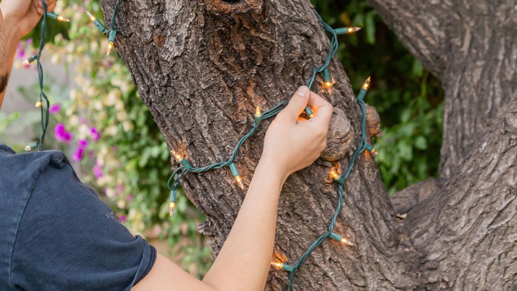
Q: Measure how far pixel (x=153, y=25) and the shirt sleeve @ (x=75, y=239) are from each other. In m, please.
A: 0.37 m.
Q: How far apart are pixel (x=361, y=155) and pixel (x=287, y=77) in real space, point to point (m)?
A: 0.22 m.
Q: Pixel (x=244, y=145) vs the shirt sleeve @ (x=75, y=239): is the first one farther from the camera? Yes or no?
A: Yes.
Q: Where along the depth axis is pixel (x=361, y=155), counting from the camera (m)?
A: 1.48 m.
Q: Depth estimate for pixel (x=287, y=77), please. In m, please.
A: 1.36 m.
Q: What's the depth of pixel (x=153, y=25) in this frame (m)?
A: 1.28 m.
